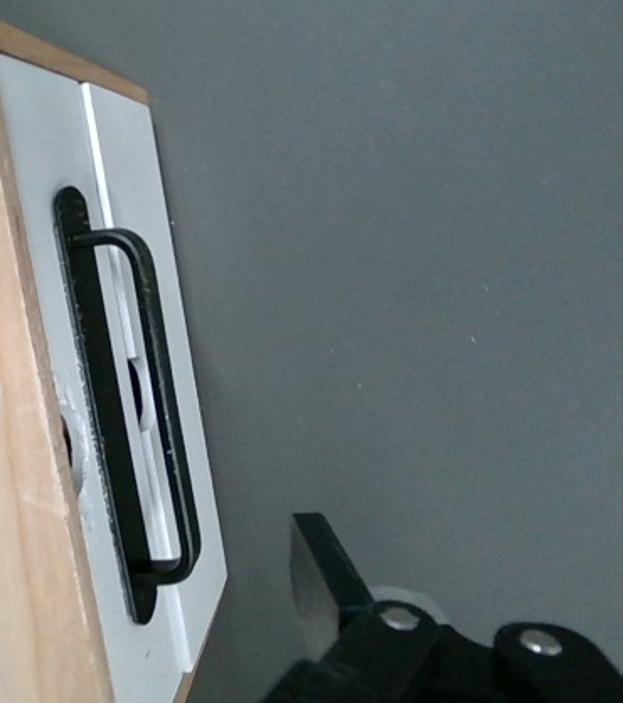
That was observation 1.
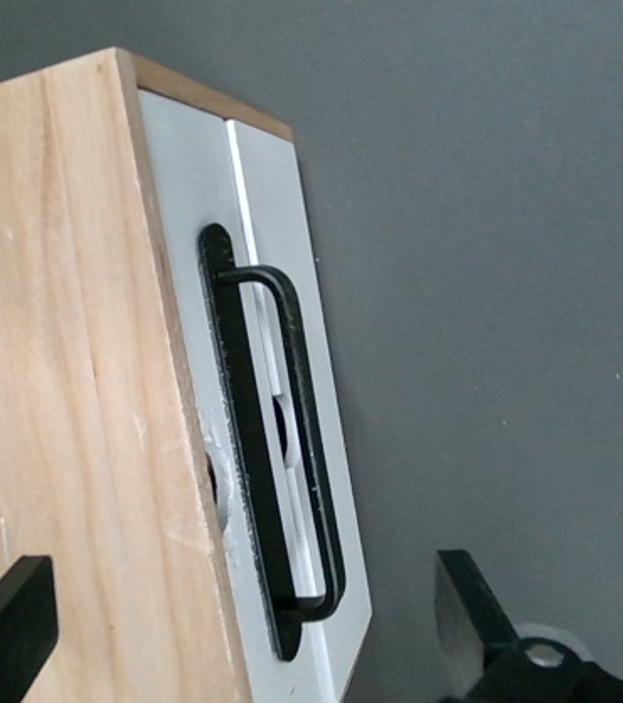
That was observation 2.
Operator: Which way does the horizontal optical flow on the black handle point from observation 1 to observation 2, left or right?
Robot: right
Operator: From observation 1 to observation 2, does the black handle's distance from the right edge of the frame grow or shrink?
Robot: shrink
